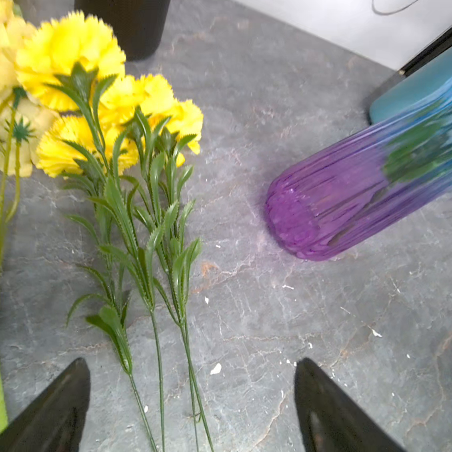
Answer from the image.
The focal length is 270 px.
> relative position of the yellow carnations at (79, 55) wrt fingertips in gripper coords
I need it in cm. No need to be exact. Count left and down and forward as positive.
7, -10, 13
